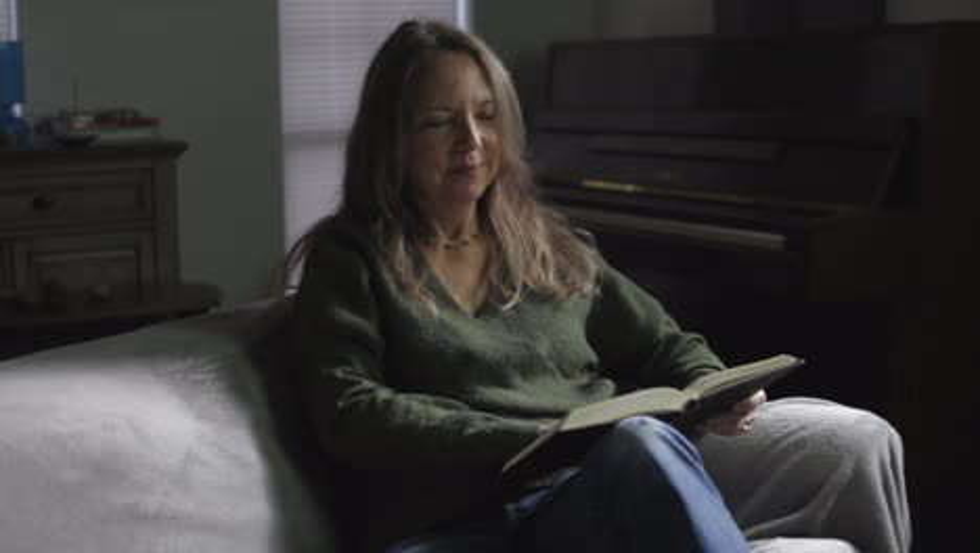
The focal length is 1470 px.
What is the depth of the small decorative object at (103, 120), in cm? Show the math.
Endpoints: (32, 121), (160, 121)
Actual span: about 33.8 cm
Apparent span = 160 - 32 = 128 px
Depth = focal length * actual span / apparent span = 1470 * 33.8 / 128 = 388.2 cm
